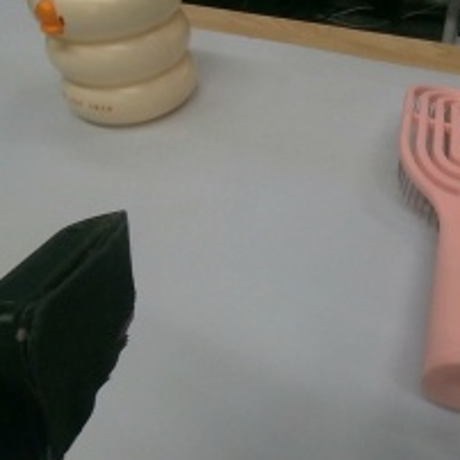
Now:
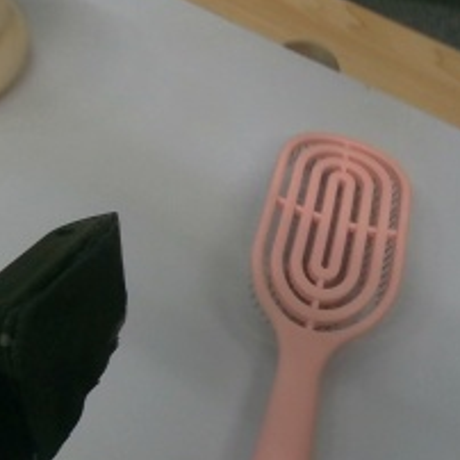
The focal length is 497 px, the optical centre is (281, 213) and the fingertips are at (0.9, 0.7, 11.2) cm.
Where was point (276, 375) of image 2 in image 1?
[440, 236]
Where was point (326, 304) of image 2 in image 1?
out of view
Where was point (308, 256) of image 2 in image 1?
[448, 147]
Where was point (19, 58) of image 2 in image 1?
[191, 84]
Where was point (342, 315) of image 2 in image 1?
out of view
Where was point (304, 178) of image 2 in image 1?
[430, 105]
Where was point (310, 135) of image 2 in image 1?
[427, 86]
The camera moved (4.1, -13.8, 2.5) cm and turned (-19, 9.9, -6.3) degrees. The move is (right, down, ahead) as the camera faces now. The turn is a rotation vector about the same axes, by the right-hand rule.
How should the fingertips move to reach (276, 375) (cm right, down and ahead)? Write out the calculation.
In image 1: (440, 236)
Lens distortion: small
With the camera's turn undone = (440, 236) rotated by (19, -9.9, 6.3) degrees = (358, 82)
Parallax in y = 82 - 375 = -293 px
Pixels from centre = 82 - 213 = -131 px
Depth = (focal length * move down - pixels from centre * move ahead) / parallax = (497 * (-13.8) - (-131) * 2.5) / (-293) = (-6858.6 - (-327.5)) / (-293) = -6531.1 / (-293) = 22.3 cm
Right of the camera = (x - centre x) * depth / focal length = (276 - 281) * 22.3 / 497 = -0.2 cm
Down from the camera = (y - centre y) * depth / focal length = (375 - 213) * 22.3 / 497 = 7.3 cm
Offset = (right, down, depth) - fingertips = (-0.2, 7.3, 22.3) - (0.9, 0.7, 11.2) = (-1.1, 6.6, 11.1) cm
Is that point where the fingertips would close? no
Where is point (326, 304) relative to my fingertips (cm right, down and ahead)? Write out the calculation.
In image 1: out of view, so can't triangulate
Depth: about 23.3 cm
Right of the camera = (x - centre x) * depth / focal length = (326 - 281) * 23.3 / 497 = 2.1 cm
Down from the camera = (y - centre y) * depth / focal length = (304 - 213) * 23.3 / 497 = 4.3 cm
Offset = (right, down, depth) - fingertips = (2.1, 4.3, 23.3) - (0.9, 0.7, 11.2) = (1.2, 3.6, 12.1) cm
Is that point where the fingertips would close? no
